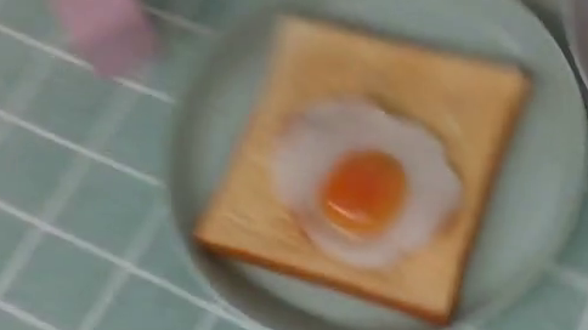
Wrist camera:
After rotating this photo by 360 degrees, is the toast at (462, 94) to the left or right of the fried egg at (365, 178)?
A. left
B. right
B.
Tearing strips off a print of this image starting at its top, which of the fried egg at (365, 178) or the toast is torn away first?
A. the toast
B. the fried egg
A.
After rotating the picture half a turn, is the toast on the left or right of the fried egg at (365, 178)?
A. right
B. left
B.
